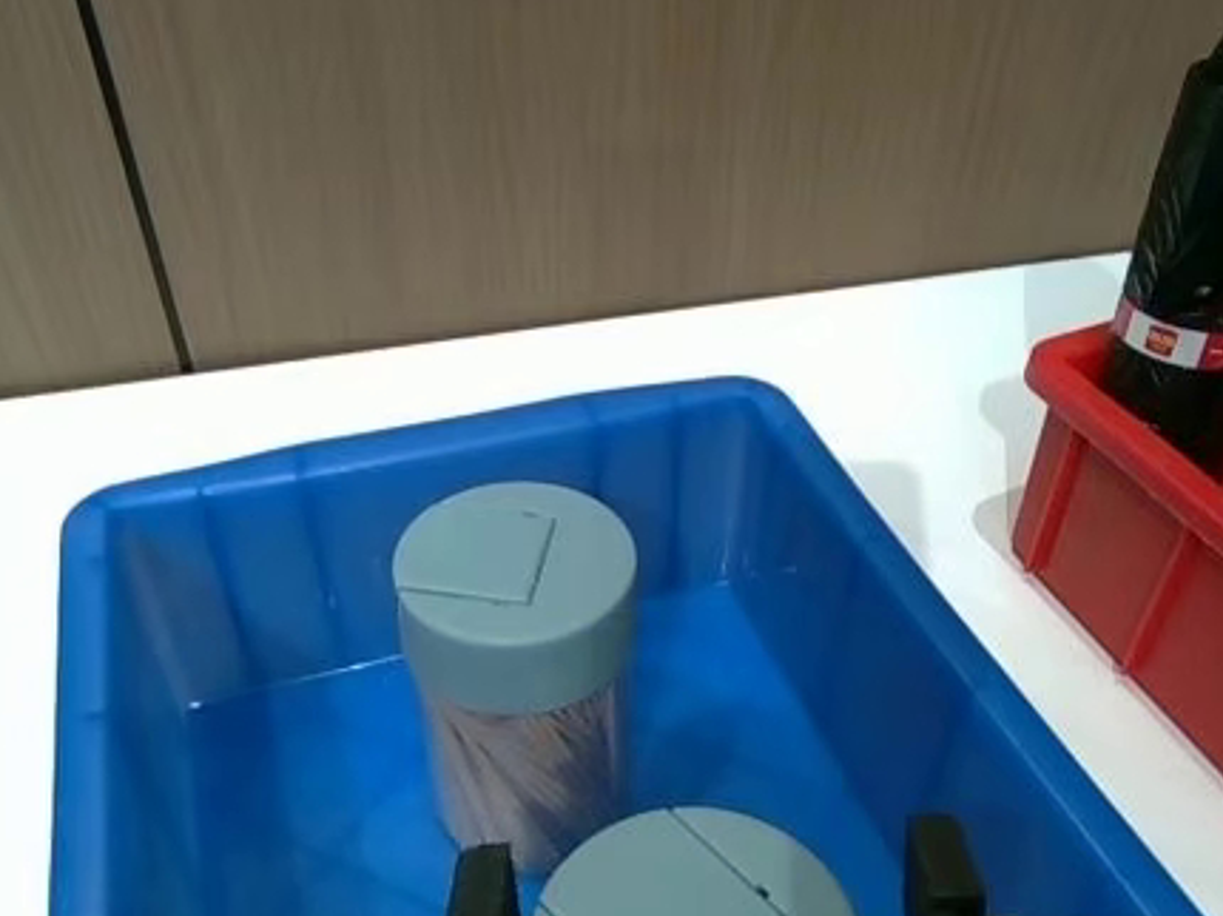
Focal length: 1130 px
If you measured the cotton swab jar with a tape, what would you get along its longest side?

Looks like 0.079 meters.

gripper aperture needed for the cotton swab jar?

Close to 0.039 meters.

